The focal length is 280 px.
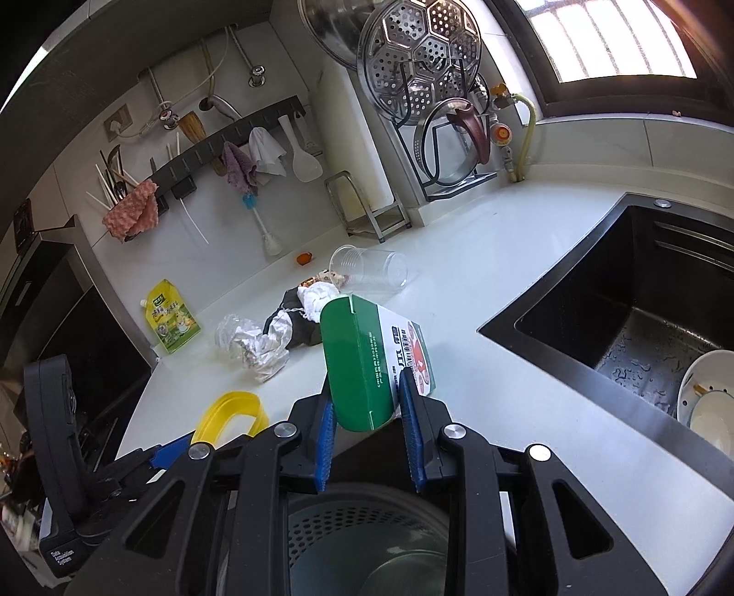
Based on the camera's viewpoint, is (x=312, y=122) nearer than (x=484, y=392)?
No

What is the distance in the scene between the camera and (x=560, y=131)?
40.4 centimetres

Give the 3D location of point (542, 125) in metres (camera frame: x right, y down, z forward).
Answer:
(0.390, -0.421, 0.437)

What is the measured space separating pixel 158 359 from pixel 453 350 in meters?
0.804

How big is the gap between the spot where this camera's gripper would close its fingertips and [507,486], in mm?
79

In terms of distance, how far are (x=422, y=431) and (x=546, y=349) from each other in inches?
6.13

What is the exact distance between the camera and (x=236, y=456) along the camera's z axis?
7.0cm

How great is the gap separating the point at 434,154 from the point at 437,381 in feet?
1.331

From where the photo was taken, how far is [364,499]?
8.70 inches

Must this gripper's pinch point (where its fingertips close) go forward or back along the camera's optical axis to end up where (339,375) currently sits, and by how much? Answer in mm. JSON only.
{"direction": "back", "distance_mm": 28}

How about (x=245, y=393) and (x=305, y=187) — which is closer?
(x=245, y=393)

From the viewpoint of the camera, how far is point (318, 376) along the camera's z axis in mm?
282

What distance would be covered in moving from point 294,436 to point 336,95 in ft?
1.965

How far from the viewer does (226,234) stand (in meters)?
0.652

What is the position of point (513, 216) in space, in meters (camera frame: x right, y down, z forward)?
(0.244, -0.162, 0.411)

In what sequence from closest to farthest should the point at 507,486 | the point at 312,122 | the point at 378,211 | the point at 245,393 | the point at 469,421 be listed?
the point at 507,486, the point at 469,421, the point at 245,393, the point at 378,211, the point at 312,122

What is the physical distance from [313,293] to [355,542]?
13.36 inches

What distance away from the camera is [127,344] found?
54.5 cm

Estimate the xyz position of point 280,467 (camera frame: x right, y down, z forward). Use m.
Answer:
(-0.023, 0.041, 0.064)

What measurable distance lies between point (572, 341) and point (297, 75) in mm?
872

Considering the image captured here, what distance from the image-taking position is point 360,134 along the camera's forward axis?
1.407 ft

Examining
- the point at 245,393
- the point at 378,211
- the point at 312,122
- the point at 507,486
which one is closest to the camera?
the point at 507,486

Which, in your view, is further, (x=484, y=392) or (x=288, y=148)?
(x=288, y=148)

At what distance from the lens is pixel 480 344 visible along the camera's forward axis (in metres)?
0.222

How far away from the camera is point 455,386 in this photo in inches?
7.81

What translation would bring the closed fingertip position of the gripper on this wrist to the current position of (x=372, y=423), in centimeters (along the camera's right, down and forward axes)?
(0.0, 0.2, -3.6)

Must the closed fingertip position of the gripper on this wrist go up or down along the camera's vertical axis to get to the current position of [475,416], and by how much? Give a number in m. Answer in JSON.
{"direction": "down", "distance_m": 0.032}
